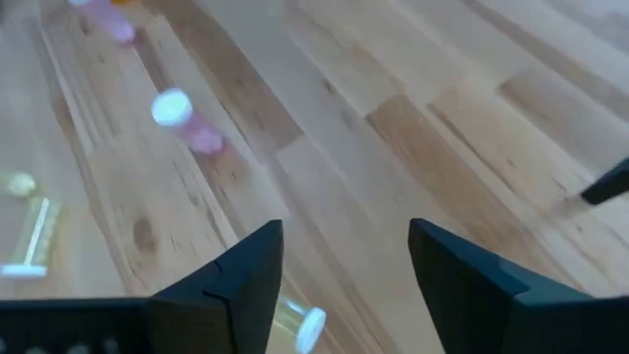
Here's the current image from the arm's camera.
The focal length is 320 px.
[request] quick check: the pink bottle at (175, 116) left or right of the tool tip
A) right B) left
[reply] B)
